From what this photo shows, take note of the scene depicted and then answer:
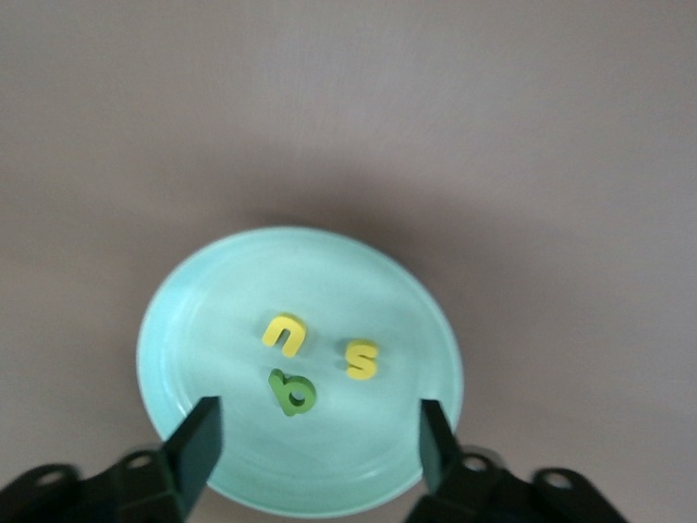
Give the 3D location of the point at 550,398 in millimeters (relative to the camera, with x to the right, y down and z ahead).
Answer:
(129, 87, 271)

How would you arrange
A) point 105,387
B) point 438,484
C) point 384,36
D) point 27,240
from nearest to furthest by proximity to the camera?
point 438,484 → point 384,36 → point 27,240 → point 105,387

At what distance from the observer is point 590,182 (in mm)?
235

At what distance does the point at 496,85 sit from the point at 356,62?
0.250 feet

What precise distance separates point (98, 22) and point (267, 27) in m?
0.10

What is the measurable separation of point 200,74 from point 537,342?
25.5cm

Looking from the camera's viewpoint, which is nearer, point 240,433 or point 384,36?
point 384,36

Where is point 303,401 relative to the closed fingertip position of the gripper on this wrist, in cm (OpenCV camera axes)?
(-2.1, 3.1, 11.3)

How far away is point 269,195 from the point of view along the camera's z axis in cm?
25.0

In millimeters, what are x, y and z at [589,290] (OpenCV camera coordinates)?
(143, 16, 251)

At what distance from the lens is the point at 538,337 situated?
0.26m

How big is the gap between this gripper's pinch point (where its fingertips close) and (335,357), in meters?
0.10

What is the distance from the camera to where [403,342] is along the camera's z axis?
26.0 cm

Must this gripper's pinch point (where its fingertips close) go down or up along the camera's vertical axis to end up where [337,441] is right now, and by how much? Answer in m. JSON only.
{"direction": "down", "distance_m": 0.061}

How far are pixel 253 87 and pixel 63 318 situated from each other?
0.655ft

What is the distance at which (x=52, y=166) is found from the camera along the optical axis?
0.833 ft

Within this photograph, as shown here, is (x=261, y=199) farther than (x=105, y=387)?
No

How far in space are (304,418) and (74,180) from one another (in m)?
0.21

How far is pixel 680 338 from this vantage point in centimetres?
25.5

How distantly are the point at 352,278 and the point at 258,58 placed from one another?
13.4cm

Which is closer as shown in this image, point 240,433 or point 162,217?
point 162,217

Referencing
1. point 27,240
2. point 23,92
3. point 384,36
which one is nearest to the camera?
point 384,36

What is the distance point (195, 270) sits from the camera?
24.2 cm

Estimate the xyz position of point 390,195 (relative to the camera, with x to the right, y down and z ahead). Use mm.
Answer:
(23, -39, 245)

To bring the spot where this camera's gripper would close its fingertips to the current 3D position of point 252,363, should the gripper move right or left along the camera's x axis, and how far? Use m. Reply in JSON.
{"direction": "left", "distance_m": 0.054}

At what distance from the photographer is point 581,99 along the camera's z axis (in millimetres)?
224

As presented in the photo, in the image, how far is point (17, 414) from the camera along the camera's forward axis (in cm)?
30.4
